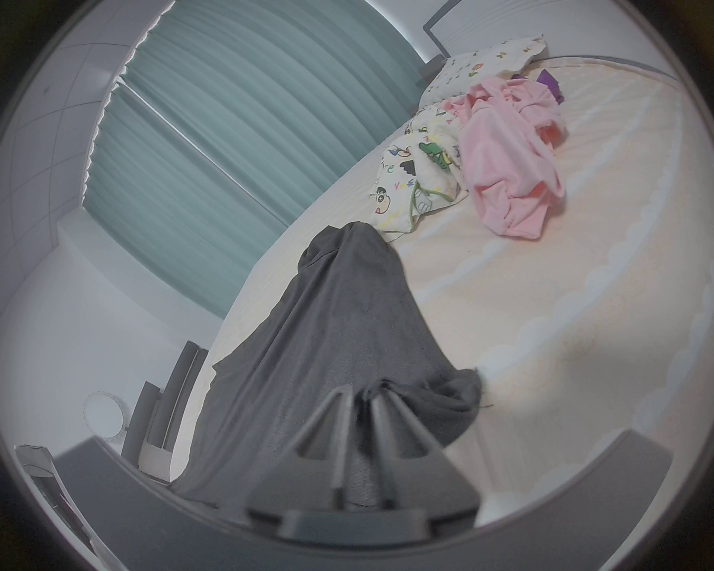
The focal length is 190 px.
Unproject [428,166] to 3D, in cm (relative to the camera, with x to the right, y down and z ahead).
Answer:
(8.4, -13.8, 19.4)

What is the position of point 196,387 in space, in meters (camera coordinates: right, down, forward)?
(-0.662, 0.422, 0.595)

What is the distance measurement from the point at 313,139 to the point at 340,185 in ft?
2.446

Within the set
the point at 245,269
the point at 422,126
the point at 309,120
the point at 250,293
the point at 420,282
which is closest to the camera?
the point at 420,282

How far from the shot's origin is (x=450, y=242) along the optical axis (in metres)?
0.174

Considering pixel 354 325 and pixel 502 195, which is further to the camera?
pixel 354 325

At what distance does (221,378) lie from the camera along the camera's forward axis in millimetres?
345

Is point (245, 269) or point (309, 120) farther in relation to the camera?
point (245, 269)

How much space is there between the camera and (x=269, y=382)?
233 mm

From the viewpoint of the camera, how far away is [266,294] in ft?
1.740

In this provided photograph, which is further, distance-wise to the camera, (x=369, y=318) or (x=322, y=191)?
(x=322, y=191)

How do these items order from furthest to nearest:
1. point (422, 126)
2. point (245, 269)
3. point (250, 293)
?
point (245, 269) > point (250, 293) > point (422, 126)

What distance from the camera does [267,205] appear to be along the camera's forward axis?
146.8cm

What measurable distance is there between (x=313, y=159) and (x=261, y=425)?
5.257 ft

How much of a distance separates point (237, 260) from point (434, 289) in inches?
82.73

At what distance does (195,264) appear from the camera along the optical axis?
1734mm

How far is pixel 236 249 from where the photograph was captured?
1715mm

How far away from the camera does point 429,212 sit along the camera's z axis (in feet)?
0.740

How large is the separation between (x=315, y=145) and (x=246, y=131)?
55.3 cm

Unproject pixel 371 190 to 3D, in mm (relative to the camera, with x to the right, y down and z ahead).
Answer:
(34, -217, 416)

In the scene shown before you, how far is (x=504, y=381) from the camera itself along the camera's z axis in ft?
0.273

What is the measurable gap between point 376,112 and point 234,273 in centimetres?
201.6

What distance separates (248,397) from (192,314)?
2536 mm
